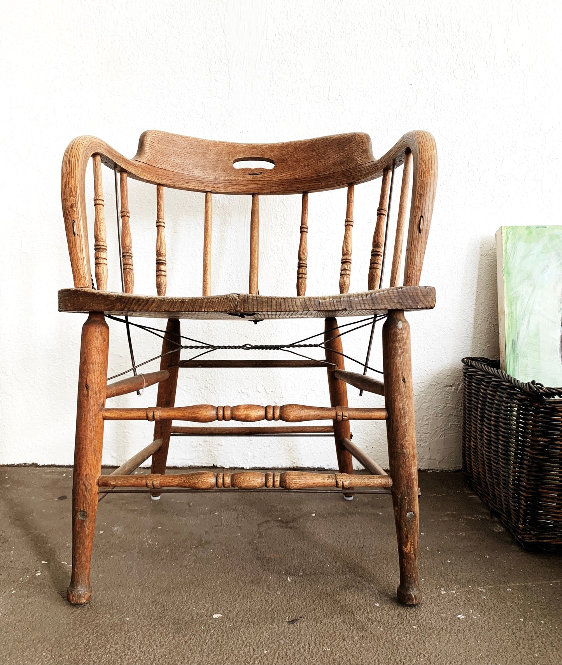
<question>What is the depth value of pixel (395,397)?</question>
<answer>About 65.5 cm.</answer>
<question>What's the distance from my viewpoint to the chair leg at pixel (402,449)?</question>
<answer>About 65.1 cm.</answer>
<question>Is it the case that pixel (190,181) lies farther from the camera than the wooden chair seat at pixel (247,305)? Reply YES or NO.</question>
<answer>YES.</answer>
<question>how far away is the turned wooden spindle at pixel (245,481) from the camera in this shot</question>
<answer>About 64.3 cm.</answer>
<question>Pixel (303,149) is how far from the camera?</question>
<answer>About 95.2 cm.</answer>
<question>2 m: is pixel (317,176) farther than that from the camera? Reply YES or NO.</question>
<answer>NO.</answer>
